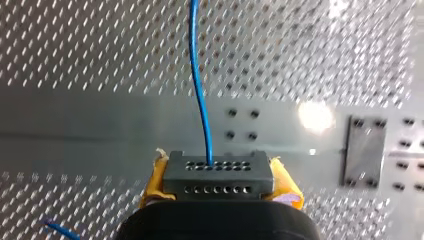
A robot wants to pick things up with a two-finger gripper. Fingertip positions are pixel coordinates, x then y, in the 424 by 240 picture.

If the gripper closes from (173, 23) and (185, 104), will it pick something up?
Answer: No

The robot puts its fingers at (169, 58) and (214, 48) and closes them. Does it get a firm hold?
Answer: Yes

